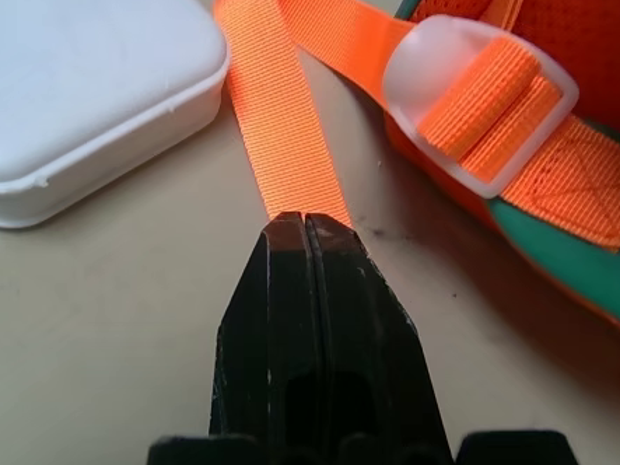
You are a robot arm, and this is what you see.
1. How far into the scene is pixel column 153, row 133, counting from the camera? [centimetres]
about 15.8 cm
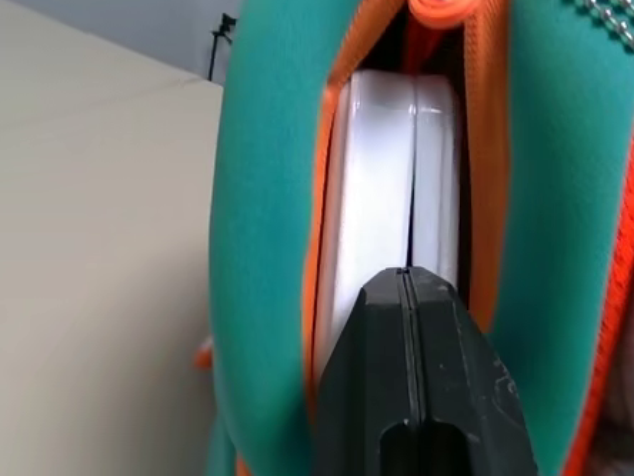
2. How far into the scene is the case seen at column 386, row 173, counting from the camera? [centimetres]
about 11.7 cm
